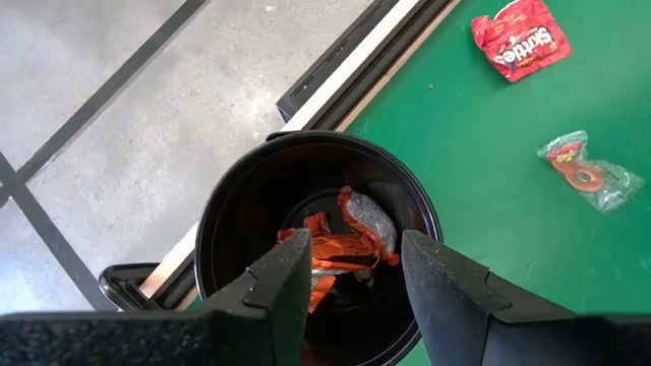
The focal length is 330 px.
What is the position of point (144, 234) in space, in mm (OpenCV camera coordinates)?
(-684, 180, 1220)

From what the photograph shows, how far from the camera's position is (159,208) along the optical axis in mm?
1229

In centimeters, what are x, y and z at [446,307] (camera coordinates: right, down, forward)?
(2.7, 2.8, 7.5)

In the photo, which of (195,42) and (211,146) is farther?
(195,42)

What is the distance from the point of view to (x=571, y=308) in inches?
10.63

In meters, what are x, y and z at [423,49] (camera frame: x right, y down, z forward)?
(0.095, -0.136, 0.326)

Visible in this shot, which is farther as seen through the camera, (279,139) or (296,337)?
(279,139)

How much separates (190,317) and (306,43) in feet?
4.442

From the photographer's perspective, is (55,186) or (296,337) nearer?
(296,337)

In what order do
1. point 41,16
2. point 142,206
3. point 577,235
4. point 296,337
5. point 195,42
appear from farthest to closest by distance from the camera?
1. point 41,16
2. point 195,42
3. point 142,206
4. point 577,235
5. point 296,337

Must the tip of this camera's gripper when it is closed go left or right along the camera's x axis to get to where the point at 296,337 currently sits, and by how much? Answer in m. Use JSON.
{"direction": "left", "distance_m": 0.018}

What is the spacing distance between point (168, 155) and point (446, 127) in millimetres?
1200

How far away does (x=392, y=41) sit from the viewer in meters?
0.321

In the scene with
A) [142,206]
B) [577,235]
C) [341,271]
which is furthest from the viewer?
[142,206]

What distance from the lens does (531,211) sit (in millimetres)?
287

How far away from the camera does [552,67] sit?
12.03 inches

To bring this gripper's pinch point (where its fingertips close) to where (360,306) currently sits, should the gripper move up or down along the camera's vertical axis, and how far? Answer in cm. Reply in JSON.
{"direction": "down", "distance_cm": 8.3}

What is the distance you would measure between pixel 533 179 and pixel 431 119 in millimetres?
104

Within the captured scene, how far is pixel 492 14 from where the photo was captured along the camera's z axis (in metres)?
0.322

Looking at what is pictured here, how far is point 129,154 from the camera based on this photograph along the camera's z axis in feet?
4.226

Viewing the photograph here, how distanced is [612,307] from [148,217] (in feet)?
4.350

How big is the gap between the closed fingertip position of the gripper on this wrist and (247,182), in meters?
0.132

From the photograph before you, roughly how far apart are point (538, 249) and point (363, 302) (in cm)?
15.7

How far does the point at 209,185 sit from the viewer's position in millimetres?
1218

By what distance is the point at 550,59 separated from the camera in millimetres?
303

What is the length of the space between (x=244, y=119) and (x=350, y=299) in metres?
1.074

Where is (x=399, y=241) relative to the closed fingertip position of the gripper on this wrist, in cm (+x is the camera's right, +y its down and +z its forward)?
(4.9, 2.7, 16.4)
